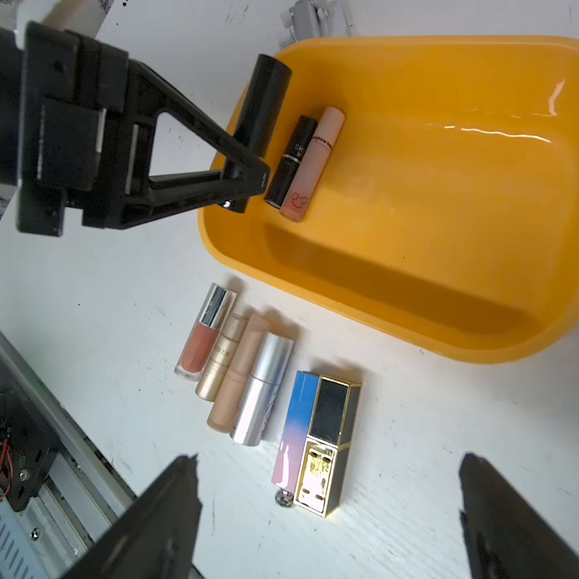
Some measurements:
Can you confirm the jaws are lined up with the pale pink tube to within 2 cm? Format: JSON
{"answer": false}
What's the distance from my viewpoint to the pale pink tube? Answer in centimetres. Format: JSON
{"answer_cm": 29.1}
